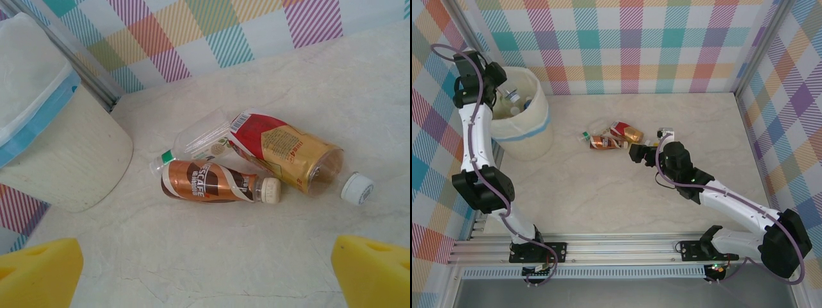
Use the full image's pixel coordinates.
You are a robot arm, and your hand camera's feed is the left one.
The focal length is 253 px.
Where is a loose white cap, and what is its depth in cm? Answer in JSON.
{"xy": [357, 188], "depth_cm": 24.2}
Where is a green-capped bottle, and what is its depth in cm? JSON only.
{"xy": [192, 142], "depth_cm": 39.2}
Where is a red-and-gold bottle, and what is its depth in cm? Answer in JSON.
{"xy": [287, 150], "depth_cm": 28.3}
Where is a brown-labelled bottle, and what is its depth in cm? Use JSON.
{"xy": [212, 181], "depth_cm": 32.9}
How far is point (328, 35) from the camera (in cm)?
47.0
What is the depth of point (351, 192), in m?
0.245
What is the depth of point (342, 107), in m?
0.360
